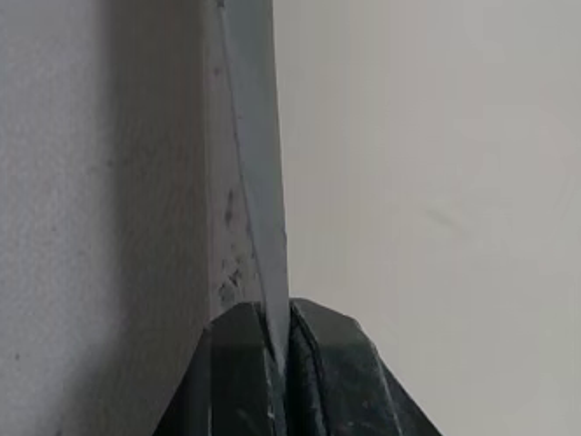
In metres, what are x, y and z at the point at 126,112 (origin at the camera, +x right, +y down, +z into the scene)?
(-0.026, -0.017, 0.109)

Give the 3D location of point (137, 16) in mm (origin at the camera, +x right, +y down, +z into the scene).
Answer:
(-26, -34, 115)

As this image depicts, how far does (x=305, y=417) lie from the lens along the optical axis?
7.0 cm

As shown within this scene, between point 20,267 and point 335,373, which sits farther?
point 20,267

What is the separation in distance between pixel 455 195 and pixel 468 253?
0.033 ft

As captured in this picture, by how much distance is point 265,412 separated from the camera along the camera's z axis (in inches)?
2.69

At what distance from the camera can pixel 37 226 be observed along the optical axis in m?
0.100

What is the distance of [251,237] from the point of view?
3.55 inches

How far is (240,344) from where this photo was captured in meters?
0.077

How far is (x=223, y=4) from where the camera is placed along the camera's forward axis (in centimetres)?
10.3

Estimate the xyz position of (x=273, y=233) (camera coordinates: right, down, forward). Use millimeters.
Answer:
(-2, 2, 91)

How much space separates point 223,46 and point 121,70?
1.9 cm

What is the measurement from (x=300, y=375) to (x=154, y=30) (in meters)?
0.067

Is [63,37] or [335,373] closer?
[335,373]

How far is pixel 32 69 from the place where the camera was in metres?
0.110

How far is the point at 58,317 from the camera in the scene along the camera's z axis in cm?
9.6

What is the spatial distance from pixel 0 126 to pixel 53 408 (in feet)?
0.151

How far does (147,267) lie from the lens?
0.102 metres
